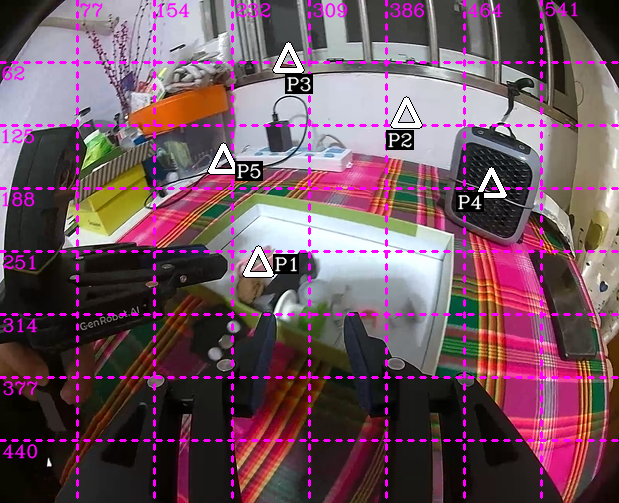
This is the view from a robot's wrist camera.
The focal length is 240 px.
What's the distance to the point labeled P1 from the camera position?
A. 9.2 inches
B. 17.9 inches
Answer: A
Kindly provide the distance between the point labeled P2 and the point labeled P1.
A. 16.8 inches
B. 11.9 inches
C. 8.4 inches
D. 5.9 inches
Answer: A
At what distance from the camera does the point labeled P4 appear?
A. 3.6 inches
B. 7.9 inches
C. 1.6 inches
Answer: B
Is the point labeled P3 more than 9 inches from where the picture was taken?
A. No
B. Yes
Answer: B
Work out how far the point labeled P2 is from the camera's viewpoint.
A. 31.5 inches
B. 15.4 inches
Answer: B
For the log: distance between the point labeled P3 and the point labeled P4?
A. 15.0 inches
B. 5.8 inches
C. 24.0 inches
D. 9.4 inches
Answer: C
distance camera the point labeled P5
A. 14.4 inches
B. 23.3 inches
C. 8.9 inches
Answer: B
